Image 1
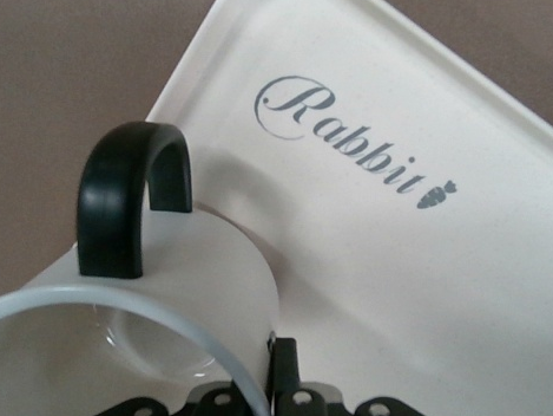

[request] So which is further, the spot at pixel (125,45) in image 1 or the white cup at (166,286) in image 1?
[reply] the spot at pixel (125,45) in image 1
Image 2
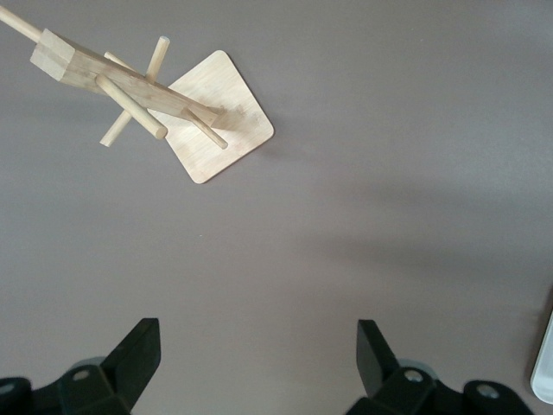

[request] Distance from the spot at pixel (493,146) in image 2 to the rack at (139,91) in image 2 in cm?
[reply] 50.4 centimetres
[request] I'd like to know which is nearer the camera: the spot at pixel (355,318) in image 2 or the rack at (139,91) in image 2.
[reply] the rack at (139,91) in image 2
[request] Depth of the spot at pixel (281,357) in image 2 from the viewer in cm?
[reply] 60.3 centimetres
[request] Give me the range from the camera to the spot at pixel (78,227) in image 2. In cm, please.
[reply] 61.1 centimetres
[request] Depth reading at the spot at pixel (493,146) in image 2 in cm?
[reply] 51.3 centimetres
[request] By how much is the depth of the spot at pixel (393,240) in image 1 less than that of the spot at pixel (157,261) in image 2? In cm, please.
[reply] 41.7 centimetres
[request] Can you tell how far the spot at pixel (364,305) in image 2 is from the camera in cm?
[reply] 57.2 centimetres
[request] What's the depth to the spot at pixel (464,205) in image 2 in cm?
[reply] 53.1 centimetres
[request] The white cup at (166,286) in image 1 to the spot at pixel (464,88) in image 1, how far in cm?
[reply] 13.1 centimetres
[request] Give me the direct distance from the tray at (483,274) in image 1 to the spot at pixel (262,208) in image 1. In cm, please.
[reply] 9.6 centimetres
